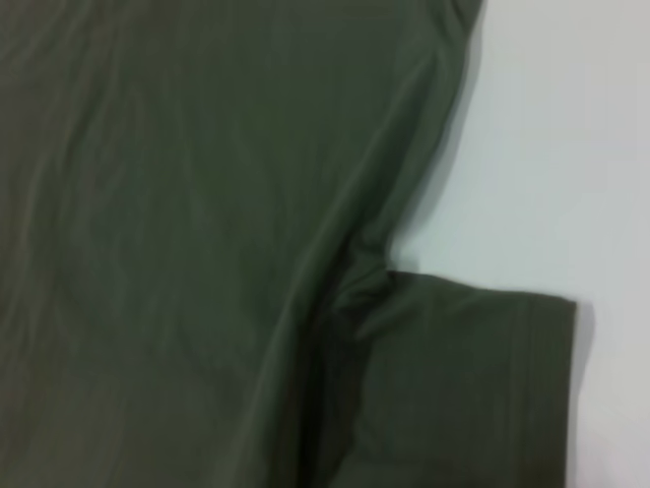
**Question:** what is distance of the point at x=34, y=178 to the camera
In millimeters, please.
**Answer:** 405 mm

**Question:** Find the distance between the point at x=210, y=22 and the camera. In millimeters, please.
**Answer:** 394 mm

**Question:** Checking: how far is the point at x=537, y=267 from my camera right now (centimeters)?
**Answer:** 26.1 cm

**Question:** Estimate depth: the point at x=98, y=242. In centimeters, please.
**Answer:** 35.9 cm

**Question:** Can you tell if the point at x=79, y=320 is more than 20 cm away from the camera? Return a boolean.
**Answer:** True

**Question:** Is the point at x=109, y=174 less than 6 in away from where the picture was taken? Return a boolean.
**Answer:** False

